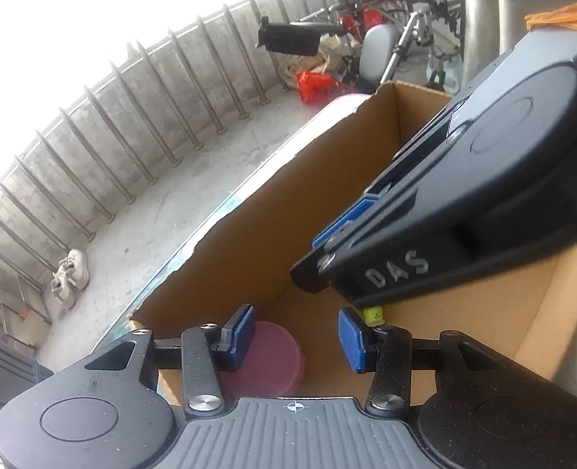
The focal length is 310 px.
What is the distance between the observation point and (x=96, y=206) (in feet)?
4.70

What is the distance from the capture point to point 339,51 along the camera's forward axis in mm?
1226

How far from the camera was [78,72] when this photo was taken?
100.9cm

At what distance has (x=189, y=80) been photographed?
1.37 m

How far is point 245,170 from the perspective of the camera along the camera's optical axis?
1384 mm

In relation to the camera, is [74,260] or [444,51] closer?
[444,51]

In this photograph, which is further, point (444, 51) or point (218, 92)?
point (218, 92)

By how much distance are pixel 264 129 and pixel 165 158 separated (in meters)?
0.57

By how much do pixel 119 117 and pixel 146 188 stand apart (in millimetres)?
444

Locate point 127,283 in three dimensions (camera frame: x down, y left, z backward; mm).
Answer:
(204, 684, -1157)

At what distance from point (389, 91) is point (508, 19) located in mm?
786

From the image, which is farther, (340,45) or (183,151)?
(183,151)

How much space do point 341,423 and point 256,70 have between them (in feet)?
5.76

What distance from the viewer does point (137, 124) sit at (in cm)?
136.3

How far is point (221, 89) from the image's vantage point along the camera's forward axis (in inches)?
58.67

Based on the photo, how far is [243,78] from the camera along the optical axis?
4.938ft

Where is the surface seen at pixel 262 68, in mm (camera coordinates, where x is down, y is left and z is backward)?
(-925, 152, -1524)

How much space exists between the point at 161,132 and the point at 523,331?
166.2 centimetres

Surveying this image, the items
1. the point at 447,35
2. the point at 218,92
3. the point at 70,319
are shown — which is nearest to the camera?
the point at 447,35

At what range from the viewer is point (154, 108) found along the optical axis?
53.95 inches

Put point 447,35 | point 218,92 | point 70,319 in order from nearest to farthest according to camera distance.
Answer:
point 447,35 → point 70,319 → point 218,92

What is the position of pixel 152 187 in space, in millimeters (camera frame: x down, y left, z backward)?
(-263, 757, -1566)

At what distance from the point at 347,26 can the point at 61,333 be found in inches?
76.47
